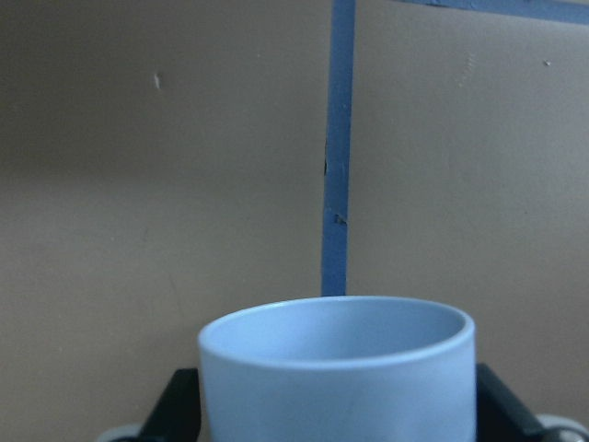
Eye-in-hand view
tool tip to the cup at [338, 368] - 6 centimetres
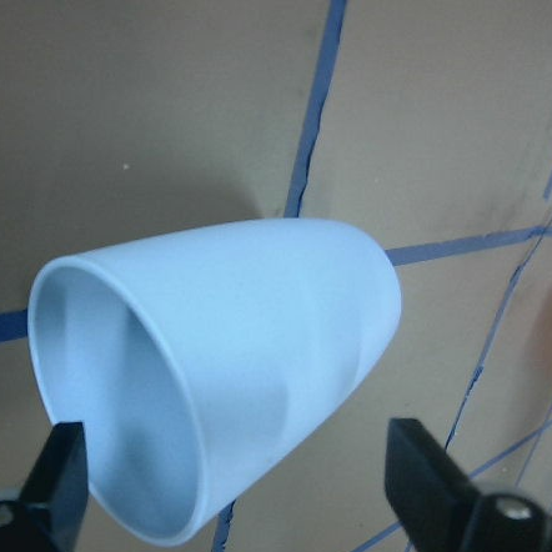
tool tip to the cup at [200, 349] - 4 centimetres
